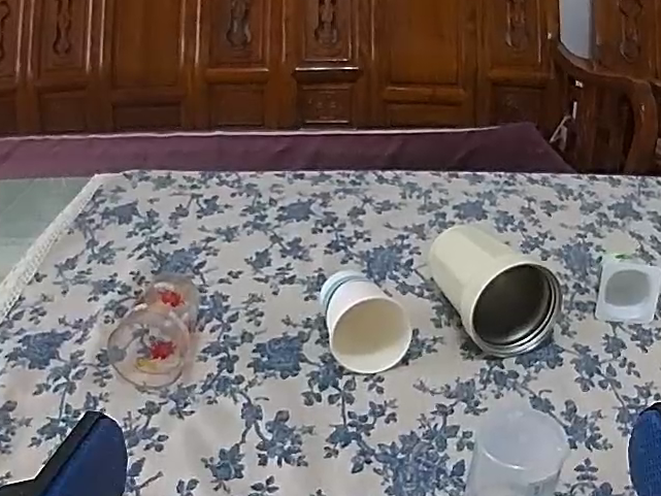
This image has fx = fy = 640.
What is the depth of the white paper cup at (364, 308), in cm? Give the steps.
Physical size ≈ 9.3 cm
Opposite edges: (354, 269), (380, 372)
Apparent size = √((380 − 354)² + (372 − 269)²) = 106 px
Depth = focal length × physical size / apparent size = 640 × 9.3 / 106 = 56.2 cm
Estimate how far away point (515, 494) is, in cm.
33.7
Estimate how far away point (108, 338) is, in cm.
54.2
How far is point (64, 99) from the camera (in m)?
1.51
